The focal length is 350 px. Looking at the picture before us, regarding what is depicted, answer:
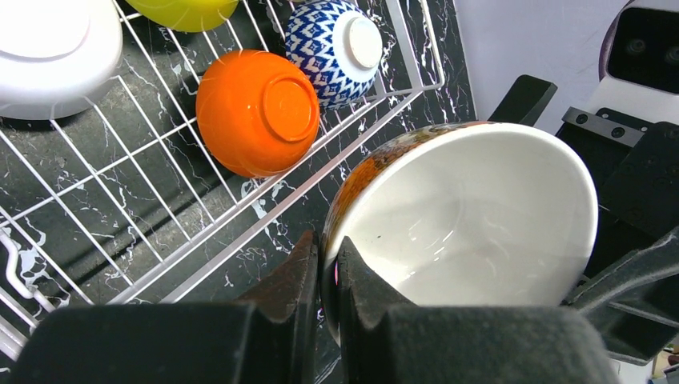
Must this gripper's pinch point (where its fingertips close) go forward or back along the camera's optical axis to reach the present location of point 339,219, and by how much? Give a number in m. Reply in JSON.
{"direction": "back", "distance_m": 0.029}

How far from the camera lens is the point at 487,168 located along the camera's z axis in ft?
0.508

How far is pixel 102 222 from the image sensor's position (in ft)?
0.935

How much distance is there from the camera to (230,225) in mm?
363

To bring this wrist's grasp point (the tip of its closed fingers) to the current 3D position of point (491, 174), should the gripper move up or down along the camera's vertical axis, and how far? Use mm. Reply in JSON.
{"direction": "up", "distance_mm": 27}

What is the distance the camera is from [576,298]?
0.134m

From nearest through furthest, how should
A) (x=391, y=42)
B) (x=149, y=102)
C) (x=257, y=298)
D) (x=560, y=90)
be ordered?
1. (x=257, y=298)
2. (x=149, y=102)
3. (x=391, y=42)
4. (x=560, y=90)

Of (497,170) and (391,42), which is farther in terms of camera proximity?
(391,42)

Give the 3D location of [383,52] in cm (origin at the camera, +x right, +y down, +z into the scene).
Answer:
(7.5, -21.2, 51.1)

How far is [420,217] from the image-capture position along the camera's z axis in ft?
0.592

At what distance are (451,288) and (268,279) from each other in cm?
11.9

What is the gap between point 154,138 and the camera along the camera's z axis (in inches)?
12.14

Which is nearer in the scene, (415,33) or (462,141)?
(462,141)

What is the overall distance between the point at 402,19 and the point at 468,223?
0.277 meters

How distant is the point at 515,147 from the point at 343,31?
246 mm

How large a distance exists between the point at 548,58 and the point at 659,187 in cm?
58.7

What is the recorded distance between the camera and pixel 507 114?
0.207 meters

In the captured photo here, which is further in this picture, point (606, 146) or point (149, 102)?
point (149, 102)

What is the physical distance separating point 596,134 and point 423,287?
0.430ft

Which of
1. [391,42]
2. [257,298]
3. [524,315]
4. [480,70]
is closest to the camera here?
[524,315]

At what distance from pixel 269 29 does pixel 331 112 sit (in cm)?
12.3

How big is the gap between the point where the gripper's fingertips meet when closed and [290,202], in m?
0.151

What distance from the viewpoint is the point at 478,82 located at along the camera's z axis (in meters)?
0.744

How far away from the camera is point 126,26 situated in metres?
0.288

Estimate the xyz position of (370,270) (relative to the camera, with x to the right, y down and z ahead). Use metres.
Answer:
(0.010, 0.021, 0.097)

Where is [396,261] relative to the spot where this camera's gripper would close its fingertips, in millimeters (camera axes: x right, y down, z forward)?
(36, 17, 35)

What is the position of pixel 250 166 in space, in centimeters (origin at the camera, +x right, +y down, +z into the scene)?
(-7.2, -2.5, 30.0)
